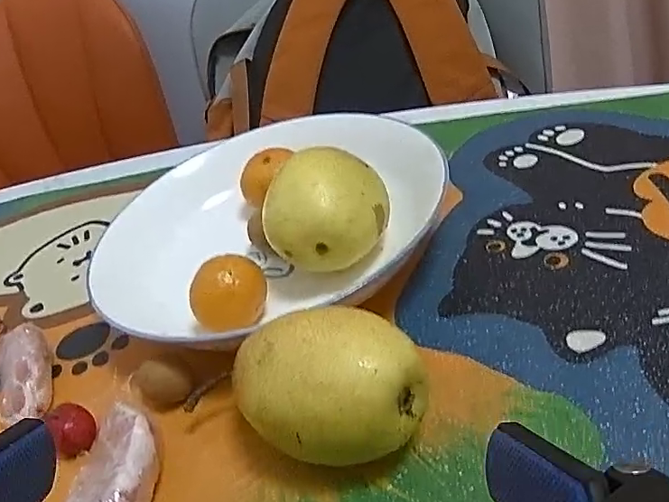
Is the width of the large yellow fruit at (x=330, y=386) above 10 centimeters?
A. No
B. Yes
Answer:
A
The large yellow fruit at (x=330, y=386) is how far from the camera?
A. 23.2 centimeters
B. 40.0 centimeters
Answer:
A
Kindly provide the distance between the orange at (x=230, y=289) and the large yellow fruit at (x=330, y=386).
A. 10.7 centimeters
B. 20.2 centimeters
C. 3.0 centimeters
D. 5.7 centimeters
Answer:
A
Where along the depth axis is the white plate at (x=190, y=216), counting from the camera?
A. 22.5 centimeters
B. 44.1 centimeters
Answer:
B
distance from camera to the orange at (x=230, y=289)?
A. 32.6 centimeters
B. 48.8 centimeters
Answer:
A
